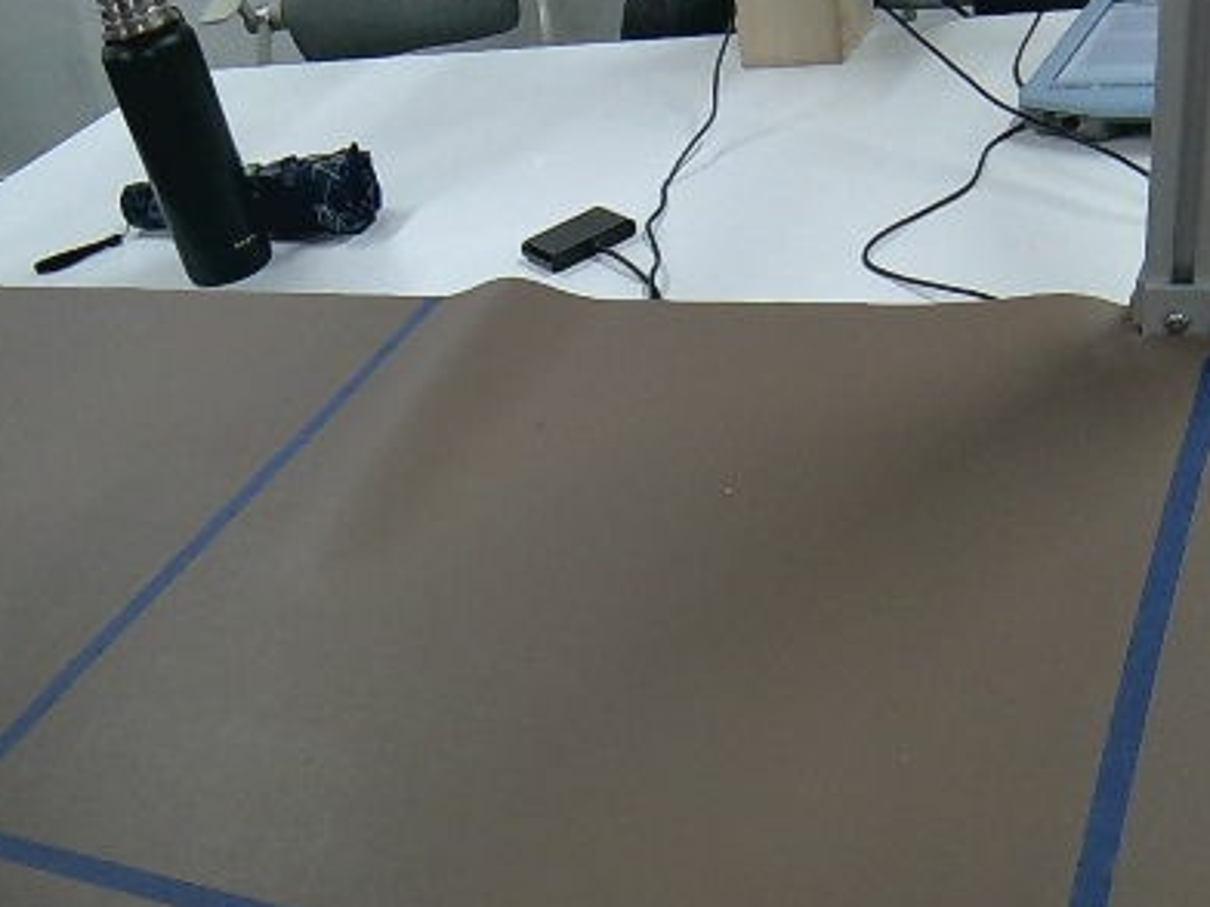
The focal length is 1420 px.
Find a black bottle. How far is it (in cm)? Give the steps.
Position in the image: (155, 66)
Edges: (134, 141), (217, 108)
Apparent size = sqrt((217 - 134)^2 + (141 - 108)^2) = 89 px
Physical size ≈ 6.7 cm
Depth = focal length * physical size / apparent size = 1420 * 6.7 / 89 = 106.9 cm
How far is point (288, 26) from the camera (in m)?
2.44
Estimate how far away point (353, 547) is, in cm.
61.0
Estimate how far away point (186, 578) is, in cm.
62.1
